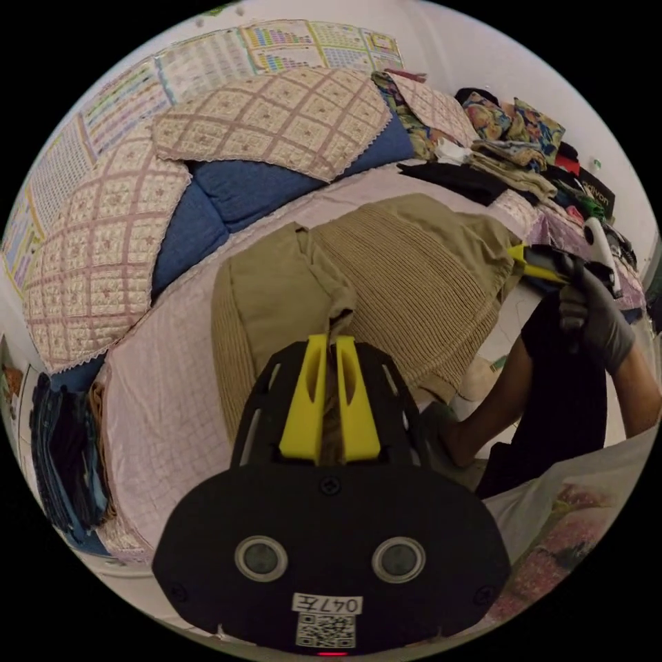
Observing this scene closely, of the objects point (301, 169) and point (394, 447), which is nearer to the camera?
point (394, 447)

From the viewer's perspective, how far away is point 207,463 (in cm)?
24.9

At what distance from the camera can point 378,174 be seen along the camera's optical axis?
2.592 feet

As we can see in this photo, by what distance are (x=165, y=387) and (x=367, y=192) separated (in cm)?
94.0

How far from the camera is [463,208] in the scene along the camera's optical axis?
20.16 inches

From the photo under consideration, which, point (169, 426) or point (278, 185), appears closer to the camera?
point (169, 426)

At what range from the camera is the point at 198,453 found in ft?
0.86

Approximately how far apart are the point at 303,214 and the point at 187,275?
1.776 feet

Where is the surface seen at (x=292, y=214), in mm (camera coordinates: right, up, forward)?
(-159, 482, 673)

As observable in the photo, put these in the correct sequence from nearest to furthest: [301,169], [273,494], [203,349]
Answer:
[273,494], [203,349], [301,169]

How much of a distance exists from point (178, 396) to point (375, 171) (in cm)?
128.5

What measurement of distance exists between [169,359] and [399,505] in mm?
571

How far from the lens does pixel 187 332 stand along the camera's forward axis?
0.44 metres

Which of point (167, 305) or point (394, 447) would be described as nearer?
point (394, 447)

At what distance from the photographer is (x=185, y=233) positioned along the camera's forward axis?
1.973ft

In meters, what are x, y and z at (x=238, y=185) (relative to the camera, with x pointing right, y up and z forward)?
(-0.408, 0.655, 0.633)

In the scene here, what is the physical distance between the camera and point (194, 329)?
0.44 m

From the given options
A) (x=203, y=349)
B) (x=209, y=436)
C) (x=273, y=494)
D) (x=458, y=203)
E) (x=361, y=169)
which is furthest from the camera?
(x=361, y=169)

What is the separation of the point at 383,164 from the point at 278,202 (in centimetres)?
72.0

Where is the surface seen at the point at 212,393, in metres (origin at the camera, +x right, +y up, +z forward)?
(-0.235, -0.109, 0.328)

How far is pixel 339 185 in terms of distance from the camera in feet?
2.53

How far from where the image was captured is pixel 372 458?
0.06m

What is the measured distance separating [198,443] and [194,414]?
0.198 ft
